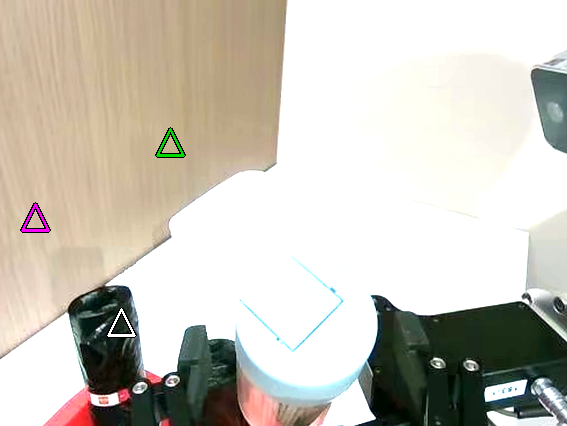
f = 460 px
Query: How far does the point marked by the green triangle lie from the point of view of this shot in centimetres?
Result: 63.1
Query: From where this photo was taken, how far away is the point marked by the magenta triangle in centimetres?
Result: 47.0
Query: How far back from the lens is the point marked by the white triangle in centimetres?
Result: 33.1
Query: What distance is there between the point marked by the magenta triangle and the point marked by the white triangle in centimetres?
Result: 21.1
